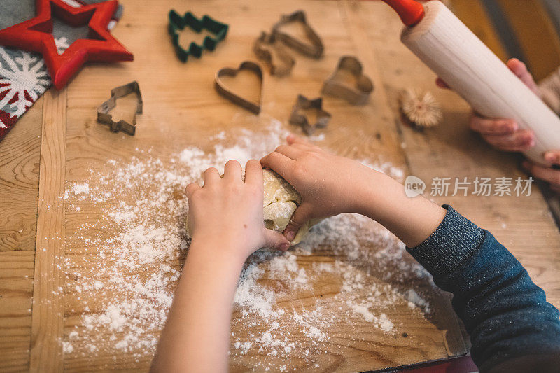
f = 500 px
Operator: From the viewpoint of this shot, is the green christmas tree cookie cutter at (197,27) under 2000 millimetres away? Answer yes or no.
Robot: yes
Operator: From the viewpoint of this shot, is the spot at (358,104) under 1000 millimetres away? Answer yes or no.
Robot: yes
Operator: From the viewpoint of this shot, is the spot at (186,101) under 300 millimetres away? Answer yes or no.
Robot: no
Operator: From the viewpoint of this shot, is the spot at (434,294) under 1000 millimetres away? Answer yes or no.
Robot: yes
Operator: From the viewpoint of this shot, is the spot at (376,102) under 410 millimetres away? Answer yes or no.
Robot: no
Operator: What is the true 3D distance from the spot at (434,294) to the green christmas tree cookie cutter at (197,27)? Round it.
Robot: Around 41 centimetres.
